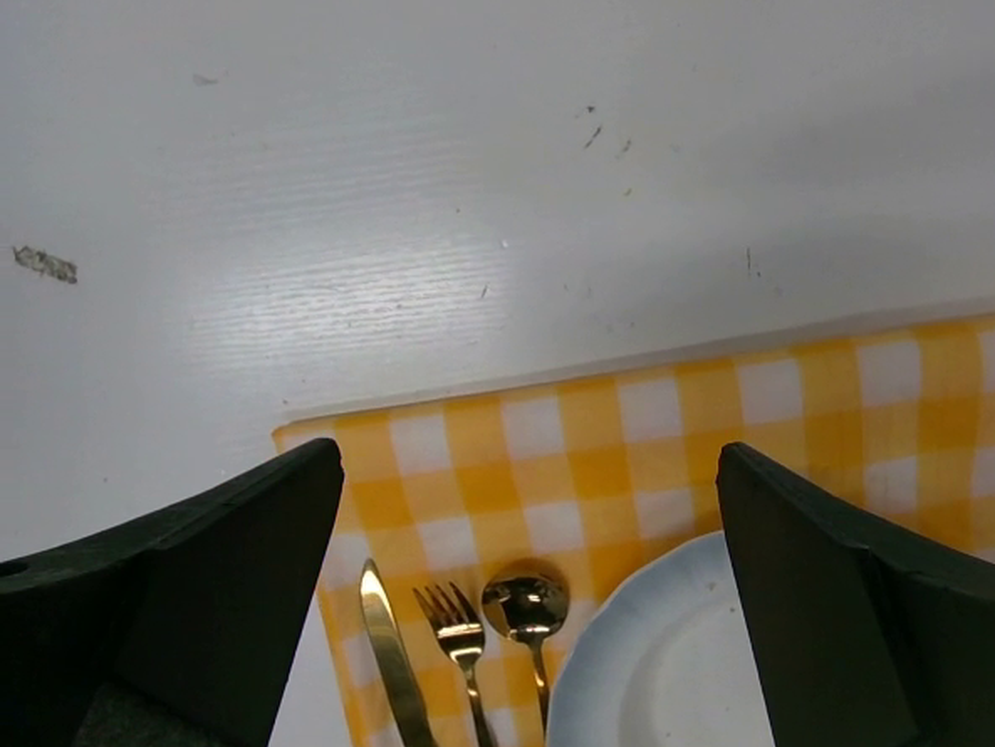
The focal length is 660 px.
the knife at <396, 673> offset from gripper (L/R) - left: 7.0 cm
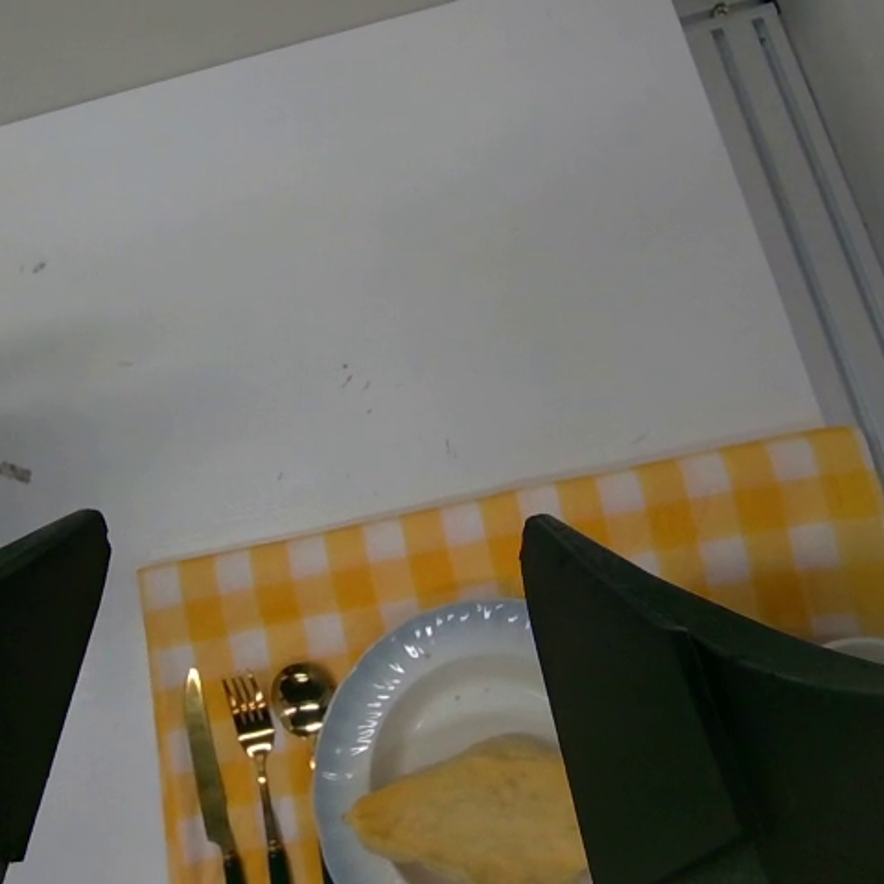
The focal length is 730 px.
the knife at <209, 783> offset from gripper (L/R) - left: 7.6 cm
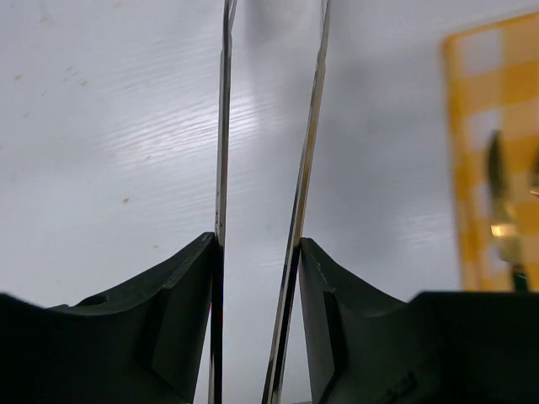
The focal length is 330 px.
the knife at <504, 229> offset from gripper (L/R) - right: 18.7 cm
